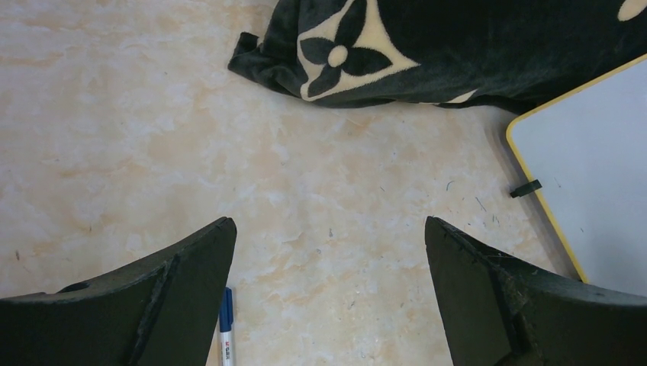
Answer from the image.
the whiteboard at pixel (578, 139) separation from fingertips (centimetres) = 44.3
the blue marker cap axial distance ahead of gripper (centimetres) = 1.6
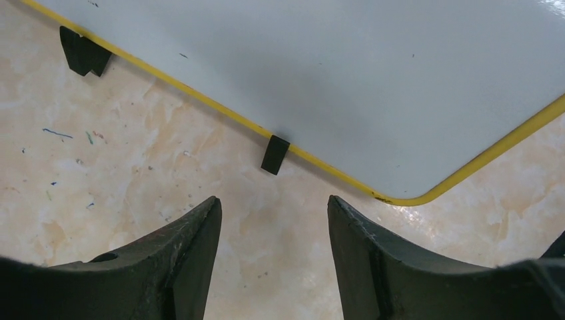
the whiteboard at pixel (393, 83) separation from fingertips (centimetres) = 8.1
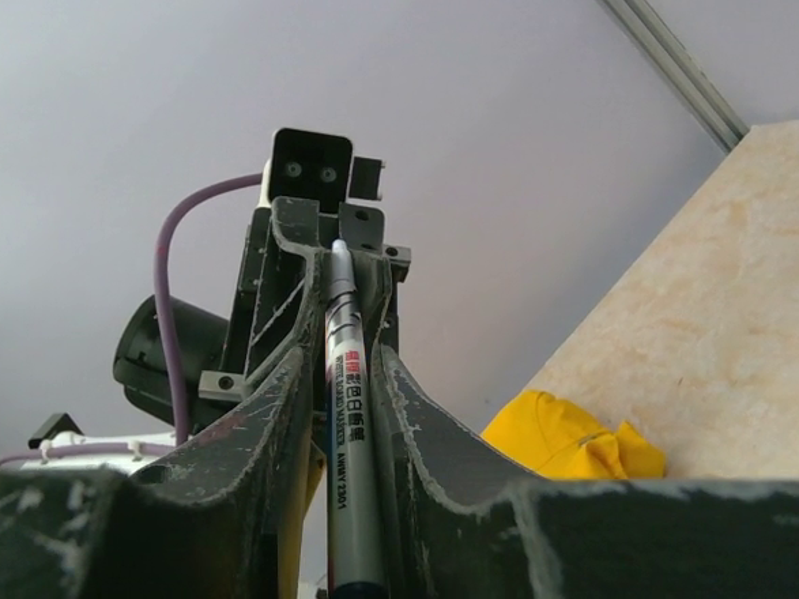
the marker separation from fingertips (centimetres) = 5.0
